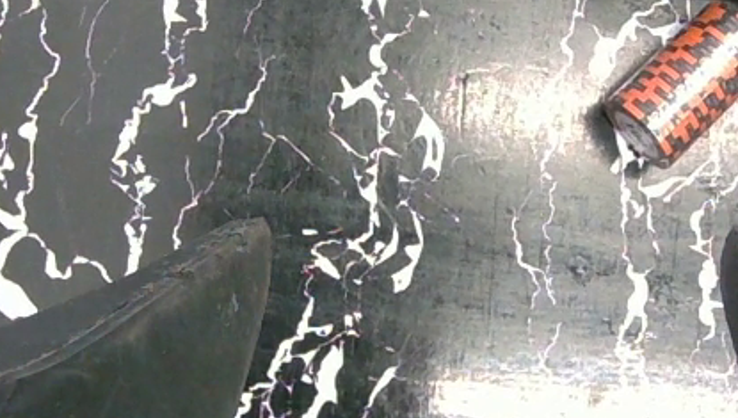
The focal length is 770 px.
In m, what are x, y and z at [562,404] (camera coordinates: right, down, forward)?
(0.086, 0.086, 0.337)

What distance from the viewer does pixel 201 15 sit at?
1.139 feet

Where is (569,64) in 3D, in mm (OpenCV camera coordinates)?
(92, -66, 339)

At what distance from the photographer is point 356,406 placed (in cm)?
34.1

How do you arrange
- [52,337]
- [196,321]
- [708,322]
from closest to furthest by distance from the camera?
[52,337]
[196,321]
[708,322]

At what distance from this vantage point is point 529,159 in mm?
339

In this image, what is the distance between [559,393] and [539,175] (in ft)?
0.318

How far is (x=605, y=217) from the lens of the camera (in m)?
0.337

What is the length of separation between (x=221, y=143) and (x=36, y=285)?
0.095 m

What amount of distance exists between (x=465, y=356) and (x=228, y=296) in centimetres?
22.1

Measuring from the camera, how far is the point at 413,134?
1.122 ft

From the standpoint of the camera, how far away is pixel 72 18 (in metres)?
0.350

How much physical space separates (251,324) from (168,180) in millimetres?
211

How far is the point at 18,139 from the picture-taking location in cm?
35.0

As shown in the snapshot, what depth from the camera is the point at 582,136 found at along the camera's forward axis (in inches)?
13.31

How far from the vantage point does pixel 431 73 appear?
342 mm

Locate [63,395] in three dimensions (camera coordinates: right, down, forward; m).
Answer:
(-0.031, 0.019, 0.088)

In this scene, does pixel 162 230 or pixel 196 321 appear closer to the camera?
pixel 196 321

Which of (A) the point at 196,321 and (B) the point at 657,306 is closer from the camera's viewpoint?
(A) the point at 196,321

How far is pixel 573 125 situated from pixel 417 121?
0.071 metres

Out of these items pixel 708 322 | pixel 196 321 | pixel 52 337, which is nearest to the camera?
pixel 52 337

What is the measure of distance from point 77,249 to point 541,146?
0.202 m

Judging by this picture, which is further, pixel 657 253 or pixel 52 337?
pixel 657 253
